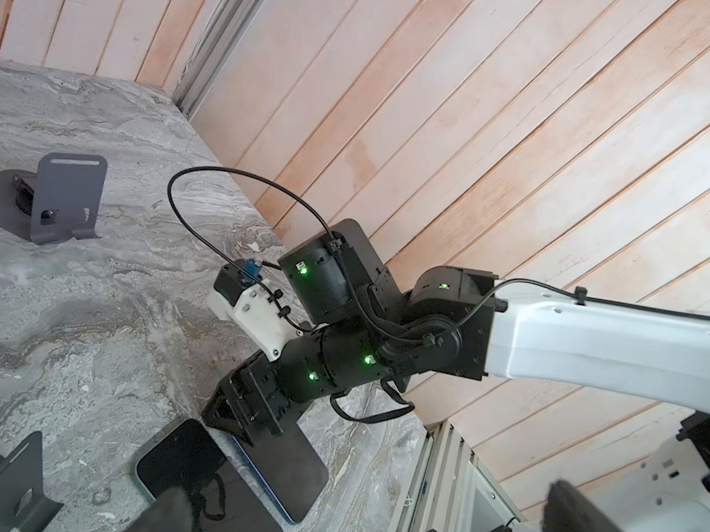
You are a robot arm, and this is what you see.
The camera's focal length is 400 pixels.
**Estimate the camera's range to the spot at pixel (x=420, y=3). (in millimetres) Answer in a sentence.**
It's 588 millimetres away.

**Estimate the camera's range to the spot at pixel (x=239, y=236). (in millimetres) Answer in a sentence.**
It's 614 millimetres away.

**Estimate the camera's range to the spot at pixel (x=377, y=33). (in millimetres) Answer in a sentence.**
It's 618 millimetres away.

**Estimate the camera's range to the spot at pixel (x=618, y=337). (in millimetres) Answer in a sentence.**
It's 266 millimetres away.

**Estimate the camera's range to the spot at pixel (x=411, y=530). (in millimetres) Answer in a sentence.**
It's 509 millimetres away.

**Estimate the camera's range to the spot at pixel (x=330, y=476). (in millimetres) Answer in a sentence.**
It's 468 millimetres away.

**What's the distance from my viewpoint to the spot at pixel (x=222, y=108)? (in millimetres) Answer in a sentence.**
Its depth is about 741 millimetres.

